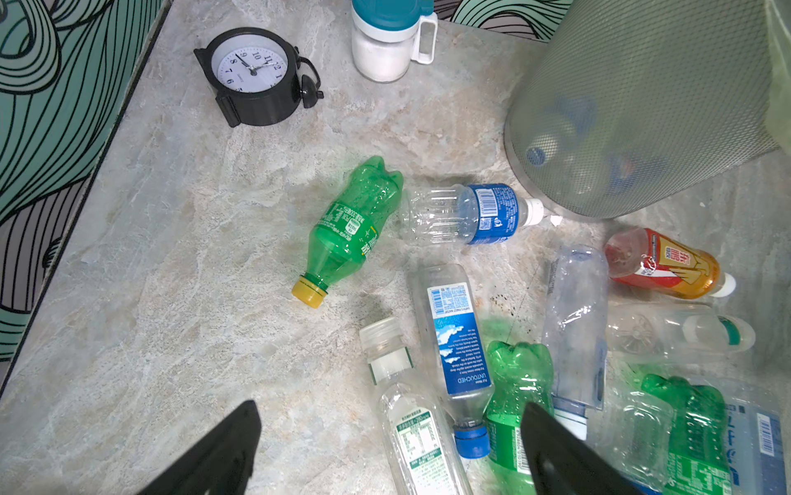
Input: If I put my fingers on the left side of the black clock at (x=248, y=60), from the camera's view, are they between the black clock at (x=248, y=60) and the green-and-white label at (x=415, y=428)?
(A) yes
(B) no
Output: B
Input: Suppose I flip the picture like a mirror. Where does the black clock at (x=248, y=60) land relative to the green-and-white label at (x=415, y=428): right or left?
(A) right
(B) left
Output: A
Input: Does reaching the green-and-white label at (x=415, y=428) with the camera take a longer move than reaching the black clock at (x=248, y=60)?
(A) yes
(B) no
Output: B
